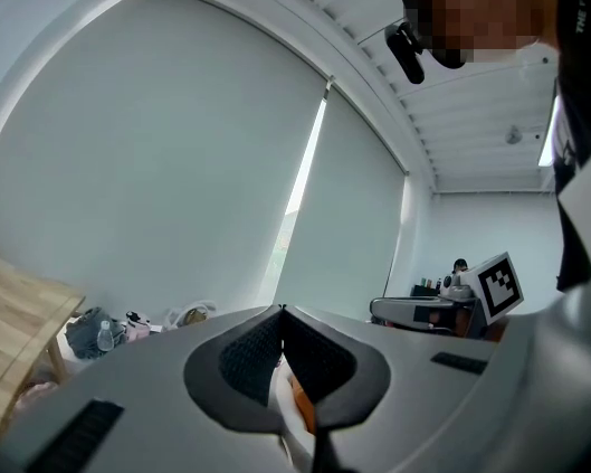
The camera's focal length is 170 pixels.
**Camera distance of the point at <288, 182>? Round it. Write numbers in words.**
One hundred three centimetres.

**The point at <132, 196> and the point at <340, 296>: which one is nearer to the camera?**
The point at <132, 196>.

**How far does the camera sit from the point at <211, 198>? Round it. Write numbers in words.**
Seventy-six centimetres.

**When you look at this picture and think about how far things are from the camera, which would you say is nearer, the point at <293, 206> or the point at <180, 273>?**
The point at <180, 273>.

